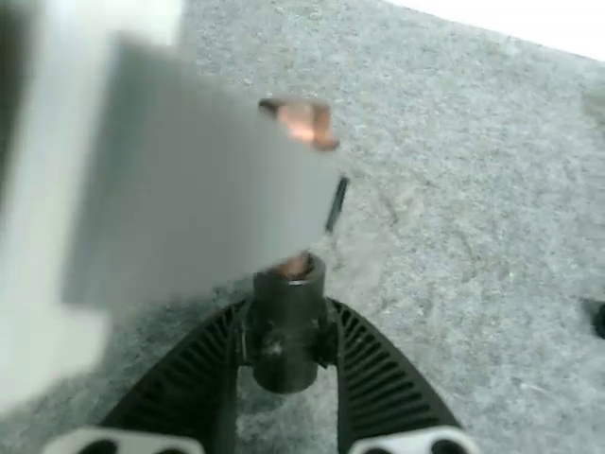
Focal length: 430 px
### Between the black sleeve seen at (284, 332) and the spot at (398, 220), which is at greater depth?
The spot at (398, 220)

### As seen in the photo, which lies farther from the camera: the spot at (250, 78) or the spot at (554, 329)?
The spot at (250, 78)

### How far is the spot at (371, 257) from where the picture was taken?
Approx. 21 cm

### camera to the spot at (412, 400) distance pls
Approx. 8 cm

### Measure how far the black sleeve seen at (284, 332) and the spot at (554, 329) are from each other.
Approx. 14 cm

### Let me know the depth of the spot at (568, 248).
Approx. 22 cm

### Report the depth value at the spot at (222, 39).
Approx. 32 cm

